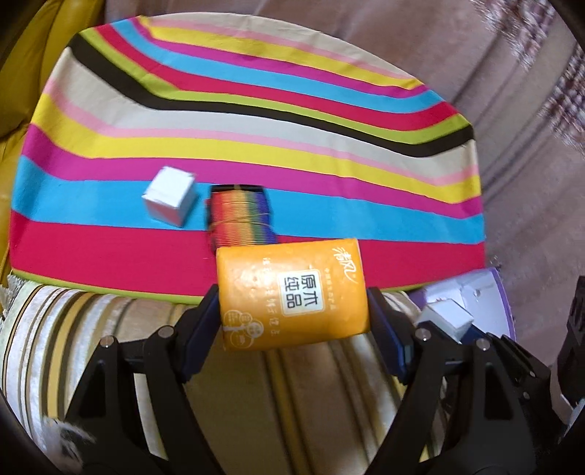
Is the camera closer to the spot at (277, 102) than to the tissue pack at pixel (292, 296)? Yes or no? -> no
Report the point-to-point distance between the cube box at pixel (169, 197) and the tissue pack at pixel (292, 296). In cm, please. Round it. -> 14
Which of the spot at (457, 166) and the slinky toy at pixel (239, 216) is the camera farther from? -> spot at (457, 166)
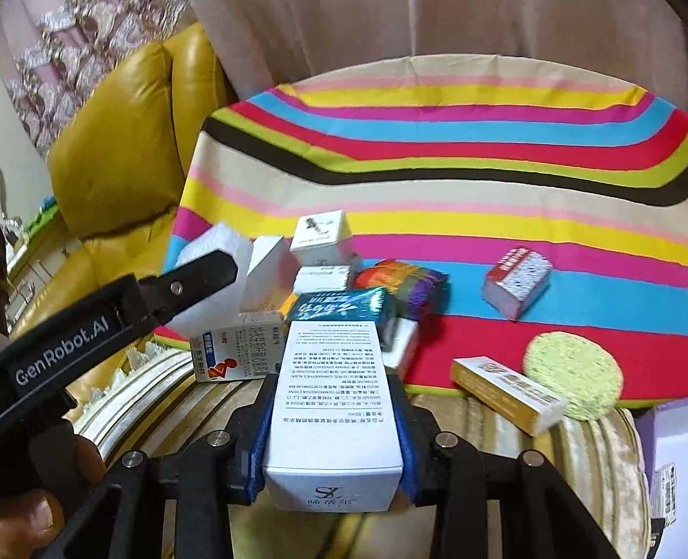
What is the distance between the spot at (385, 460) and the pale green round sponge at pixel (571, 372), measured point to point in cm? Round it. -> 15
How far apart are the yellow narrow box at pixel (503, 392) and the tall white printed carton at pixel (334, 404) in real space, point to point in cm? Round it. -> 10
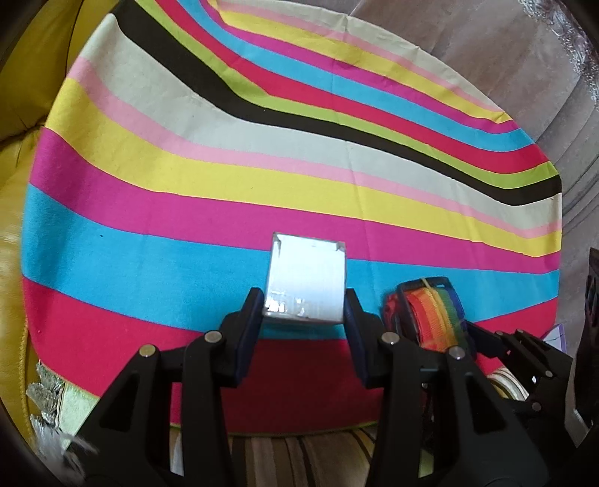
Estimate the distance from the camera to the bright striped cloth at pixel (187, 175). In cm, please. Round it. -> 18
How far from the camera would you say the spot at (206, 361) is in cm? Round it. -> 6
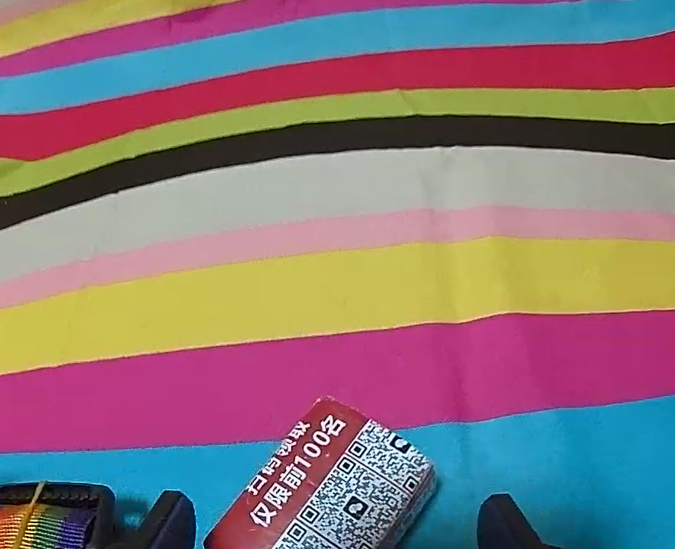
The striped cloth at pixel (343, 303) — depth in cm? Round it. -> 19
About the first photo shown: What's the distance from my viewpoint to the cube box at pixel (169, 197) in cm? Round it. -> 17
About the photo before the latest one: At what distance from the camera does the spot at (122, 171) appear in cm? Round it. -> 14
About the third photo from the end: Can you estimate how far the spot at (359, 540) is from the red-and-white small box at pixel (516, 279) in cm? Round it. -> 20
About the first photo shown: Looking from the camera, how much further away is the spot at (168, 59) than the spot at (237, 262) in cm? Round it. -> 21
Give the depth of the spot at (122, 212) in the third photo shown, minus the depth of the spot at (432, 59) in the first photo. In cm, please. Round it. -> -30
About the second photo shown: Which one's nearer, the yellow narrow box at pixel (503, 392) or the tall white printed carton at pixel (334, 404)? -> tall white printed carton
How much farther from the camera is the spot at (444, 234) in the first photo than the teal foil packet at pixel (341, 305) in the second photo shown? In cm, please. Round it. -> 15
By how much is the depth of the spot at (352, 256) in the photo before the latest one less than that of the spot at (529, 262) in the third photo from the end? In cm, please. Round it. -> 3
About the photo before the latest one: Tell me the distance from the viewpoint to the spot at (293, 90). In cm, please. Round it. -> 31
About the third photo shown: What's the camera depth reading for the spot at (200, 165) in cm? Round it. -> 19
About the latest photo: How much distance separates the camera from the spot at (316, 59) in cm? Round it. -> 36
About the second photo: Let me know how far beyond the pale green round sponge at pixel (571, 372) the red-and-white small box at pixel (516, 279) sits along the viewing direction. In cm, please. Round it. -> 6
